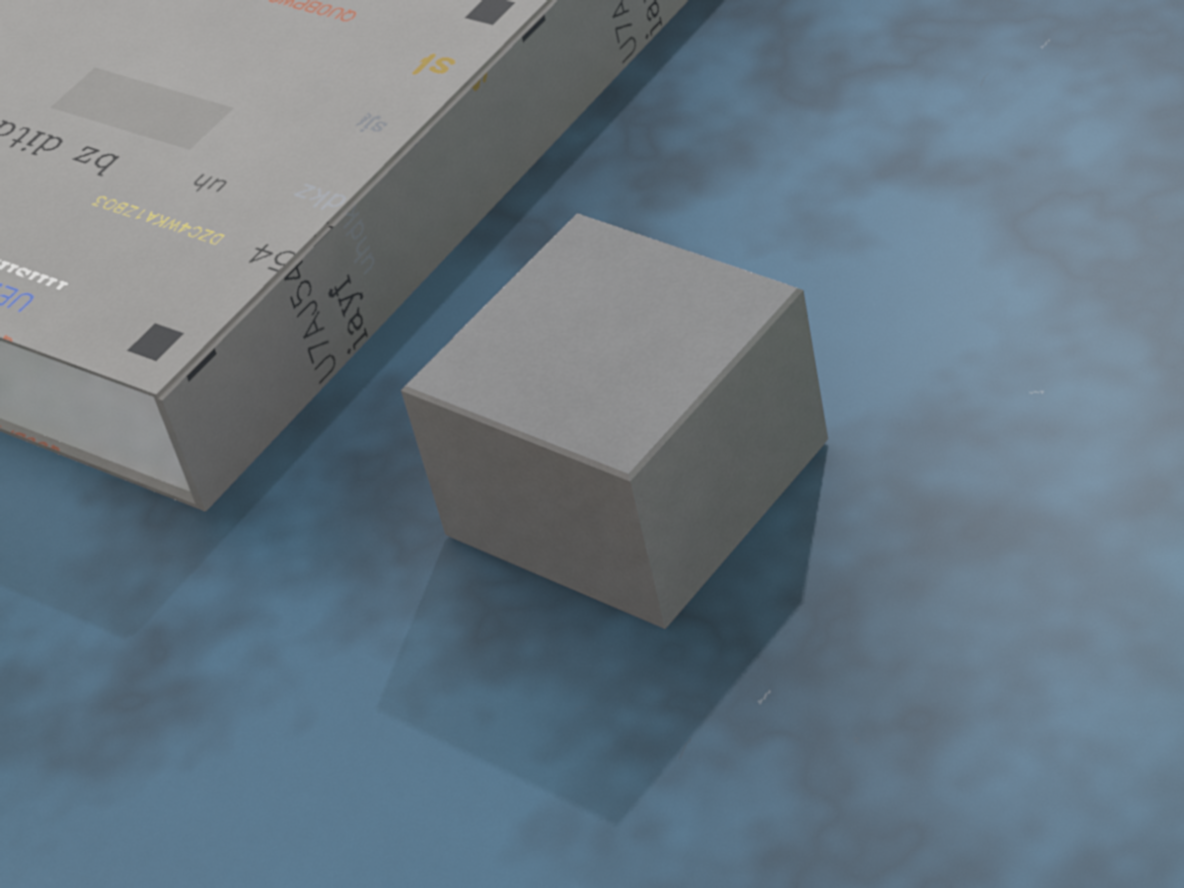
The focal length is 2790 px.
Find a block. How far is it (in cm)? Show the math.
Position in the image: (620, 415)
Endpoints: (494, 555), (740, 268)
Apparent span = √((740 − 494)² + (555 − 268)²) = 378 px
True span ≈ 6.2 cm
Distance from the camera = focal length × true span ÷ apparent span = 2790 × 6.2 ÷ 378 = 45.8 cm
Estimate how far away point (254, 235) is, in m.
0.487
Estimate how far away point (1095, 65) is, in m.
0.524
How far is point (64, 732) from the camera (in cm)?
44.8
